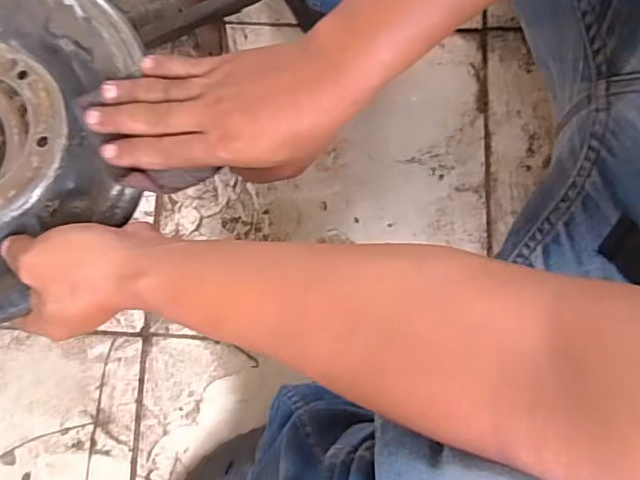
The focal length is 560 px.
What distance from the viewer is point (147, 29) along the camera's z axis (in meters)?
0.647

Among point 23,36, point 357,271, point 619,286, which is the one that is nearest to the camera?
point 619,286

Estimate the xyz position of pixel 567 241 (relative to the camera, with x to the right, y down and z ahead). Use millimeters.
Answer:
(139, -1, 337)

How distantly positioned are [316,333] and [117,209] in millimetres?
171

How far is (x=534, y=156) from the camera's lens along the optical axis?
0.717 meters

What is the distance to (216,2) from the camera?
643 millimetres

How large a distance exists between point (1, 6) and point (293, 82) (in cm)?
24.4

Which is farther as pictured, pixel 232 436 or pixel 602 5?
pixel 232 436

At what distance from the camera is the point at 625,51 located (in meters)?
0.358

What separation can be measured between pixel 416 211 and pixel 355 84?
38.7 cm

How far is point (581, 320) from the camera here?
0.751 feet

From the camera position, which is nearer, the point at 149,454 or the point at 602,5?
the point at 602,5

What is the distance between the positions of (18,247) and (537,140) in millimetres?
605

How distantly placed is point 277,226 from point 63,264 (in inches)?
15.12

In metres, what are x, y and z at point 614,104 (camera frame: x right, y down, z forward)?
(0.181, -0.085, 0.362)

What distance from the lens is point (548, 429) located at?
22.0 centimetres

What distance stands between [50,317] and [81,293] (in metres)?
0.029

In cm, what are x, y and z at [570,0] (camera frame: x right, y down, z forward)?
(16.0, -15.5, 36.8)

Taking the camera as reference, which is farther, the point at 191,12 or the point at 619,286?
the point at 191,12

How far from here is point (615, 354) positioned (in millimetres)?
214

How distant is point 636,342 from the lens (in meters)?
0.215

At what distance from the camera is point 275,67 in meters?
0.342

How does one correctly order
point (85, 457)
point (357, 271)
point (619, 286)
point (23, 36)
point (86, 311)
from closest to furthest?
point (619, 286)
point (357, 271)
point (86, 311)
point (23, 36)
point (85, 457)
